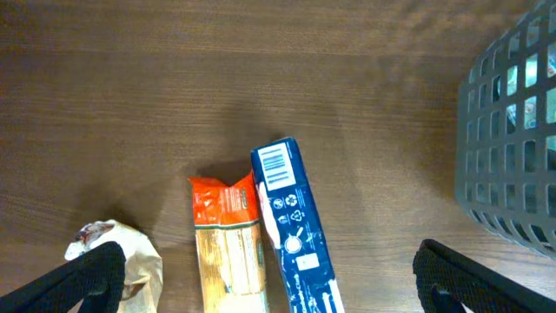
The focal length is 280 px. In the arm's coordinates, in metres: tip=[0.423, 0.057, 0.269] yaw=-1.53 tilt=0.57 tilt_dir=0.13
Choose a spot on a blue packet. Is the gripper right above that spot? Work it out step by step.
Blue packet: at (288, 207)
Going straight down, the gripper lands at: (288, 210)
Gap right in the image ~ 0.001 m
Gap up in the image ~ 0.003 m
Image right, in the arm's axes = (cos(yaw), sin(yaw)) = (cos(-1.53), sin(-1.53)) = (0.041, -0.999)
Image up, in the arm's axes = (-sin(yaw), cos(yaw)) = (0.999, 0.041)
Move = gap right * image right + gap up * image up = 0.001 * (0.041, -0.999) + 0.003 * (0.999, 0.041) = (0.003, -0.001) m
Goal = tip + move = (0.423, 0.057) + (0.003, -0.001) = (0.426, 0.056) m
Distance to move = sqrt(0.003**2 + (-0.001)**2) = 0.003 m
Lined up (within 0.02 m)? 0.003 < 0.02, so yes
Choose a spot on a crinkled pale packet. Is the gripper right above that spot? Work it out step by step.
Crinkled pale packet: at (99, 233)
Going straight down, the gripper lands at: (288, 210)
Gap right in the image ~ -0.222 m
Gap up in the image ~ -0.032 m
Image right, in the arm's axes = (cos(yaw), sin(yaw)) = (cos(-1.53), sin(-1.53)) = (0.041, -0.999)
Image up, in the arm's axes = (-sin(yaw), cos(yaw)) = (0.999, 0.041)
Move = gap right * image right + gap up * image up = -0.222 * (0.041, -0.999) + (-0.032) * (0.999, 0.041) = (-0.041, 0.220) m
Goal = tip + move = (0.423, 0.057) + (-0.041, 0.220) = (0.382, 0.277) m
Distance to move = sqrt((-0.041)**2 + 0.220**2) = 0.224 m
Lined up (within 0.02 m)? 0.224 >= 0.02, so no
